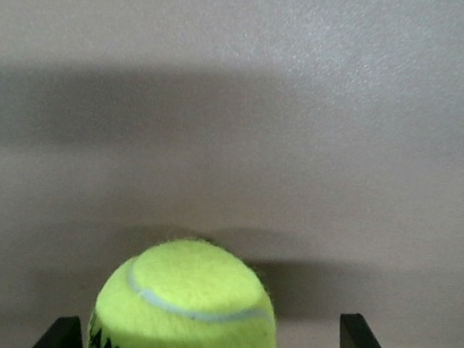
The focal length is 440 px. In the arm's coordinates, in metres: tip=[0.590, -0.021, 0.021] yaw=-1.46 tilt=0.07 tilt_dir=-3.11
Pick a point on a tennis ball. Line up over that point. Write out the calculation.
Tennis ball: at (184, 334)
Spot straight below the gripper: (211, 325)
Gap right in the image ≈ -0.005 m
Gap up in the image ≈ 0.016 m (measured in the arm's xy plane; from this camera angle, the point appears below the landing spot)
Image right, in the arm's axes = (cos(yaw), sin(yaw)) = (cos(-1.46), sin(-1.46)) = (0.111, -0.994)
Image up, in the arm's axes = (-sin(yaw), cos(yaw)) = (0.994, 0.111)
Move = gap right × image right + gap up × image up = -0.005 × (0.111, -0.994) + 0.016 × (0.994, 0.111) = (0.015, 0.007) m
Target = tip + move = (0.590, -0.021) + (0.015, 0.007) = (0.605, -0.014) m
Length of the move = √(0.015² + 0.007²) = 0.017 m
Lined up before moving (within 0.02 m)? 0.017 < 0.02, so yes
